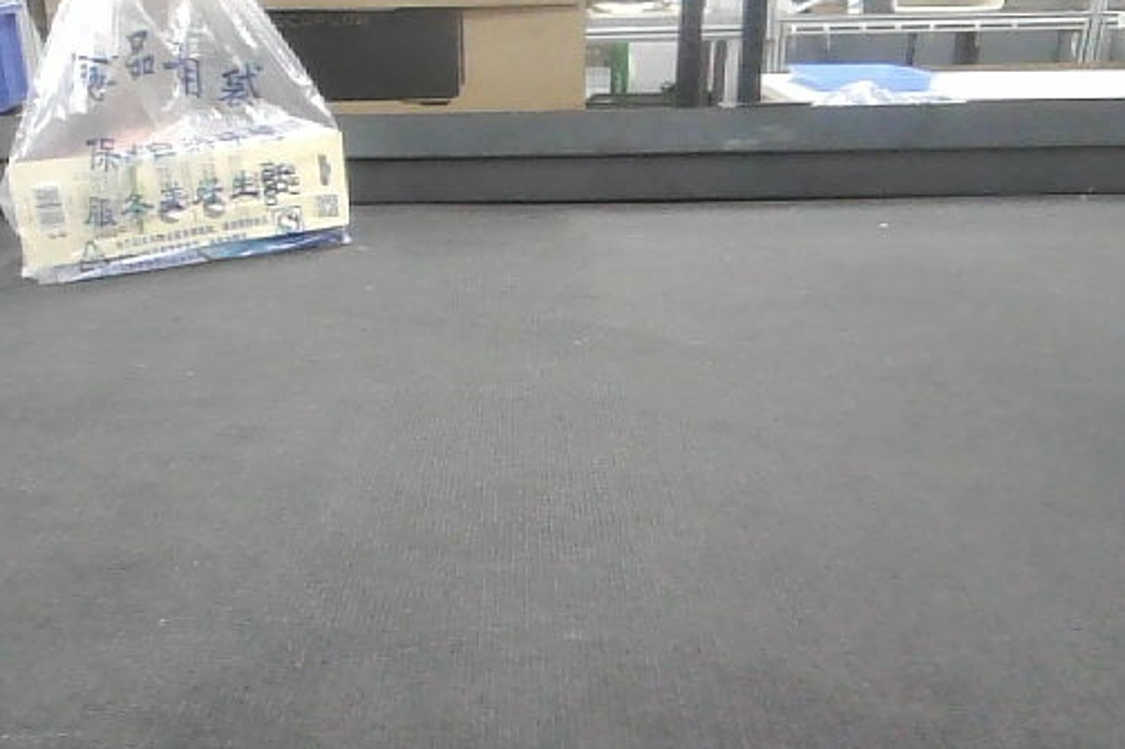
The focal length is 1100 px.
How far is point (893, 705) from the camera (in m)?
0.314
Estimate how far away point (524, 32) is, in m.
0.984
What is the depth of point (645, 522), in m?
0.418
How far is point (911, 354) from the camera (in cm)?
59.7
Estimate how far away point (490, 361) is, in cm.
59.9
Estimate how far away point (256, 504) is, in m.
0.437
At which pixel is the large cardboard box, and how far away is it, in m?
(524, 16), 0.979 m
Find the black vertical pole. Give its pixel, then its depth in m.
(692, 3), 1.958 m
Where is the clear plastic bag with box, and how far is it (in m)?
(191, 135), 0.790 m
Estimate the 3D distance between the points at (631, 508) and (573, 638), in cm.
9.9
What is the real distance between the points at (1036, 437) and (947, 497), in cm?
8.3
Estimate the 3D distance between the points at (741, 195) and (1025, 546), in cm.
65.1
